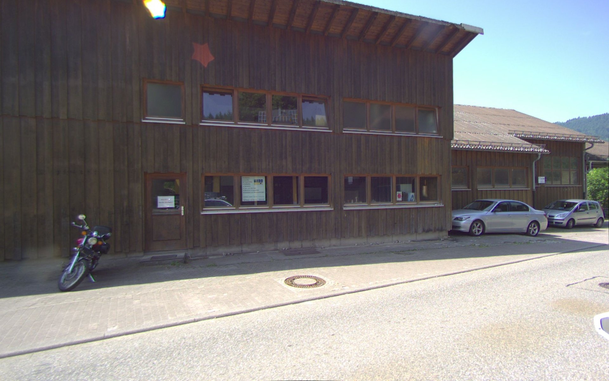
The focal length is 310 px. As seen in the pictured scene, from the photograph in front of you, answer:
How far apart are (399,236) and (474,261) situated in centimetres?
344

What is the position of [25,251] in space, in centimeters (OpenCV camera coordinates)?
(-668, 134, 741)

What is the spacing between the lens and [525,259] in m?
7.97

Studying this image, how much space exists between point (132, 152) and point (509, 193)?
17046 mm

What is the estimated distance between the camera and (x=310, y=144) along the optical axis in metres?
9.79

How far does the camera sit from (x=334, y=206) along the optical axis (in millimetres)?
10071

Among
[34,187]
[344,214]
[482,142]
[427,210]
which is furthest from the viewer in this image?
[482,142]

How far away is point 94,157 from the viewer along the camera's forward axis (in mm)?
7879

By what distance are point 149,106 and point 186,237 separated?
3544 mm

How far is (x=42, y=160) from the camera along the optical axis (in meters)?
7.50

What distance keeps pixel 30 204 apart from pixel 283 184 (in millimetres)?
8822

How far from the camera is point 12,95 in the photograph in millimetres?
7289

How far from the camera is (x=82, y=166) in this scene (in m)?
7.80

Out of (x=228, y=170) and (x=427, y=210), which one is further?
(x=427, y=210)

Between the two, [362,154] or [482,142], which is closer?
[362,154]

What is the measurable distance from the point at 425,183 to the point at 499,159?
6556mm

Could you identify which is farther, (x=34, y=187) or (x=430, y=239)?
(x=430, y=239)

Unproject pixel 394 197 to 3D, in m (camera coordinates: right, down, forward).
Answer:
(3.26, 0.19, 11.59)

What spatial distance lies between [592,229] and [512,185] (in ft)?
13.1

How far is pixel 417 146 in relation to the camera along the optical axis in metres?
11.2

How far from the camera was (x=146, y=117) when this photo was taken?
27.1ft

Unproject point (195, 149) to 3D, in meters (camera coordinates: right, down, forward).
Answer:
(-3.10, -1.15, 8.70)

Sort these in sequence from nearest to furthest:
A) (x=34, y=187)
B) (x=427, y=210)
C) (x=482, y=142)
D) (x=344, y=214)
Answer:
(x=34, y=187), (x=344, y=214), (x=427, y=210), (x=482, y=142)
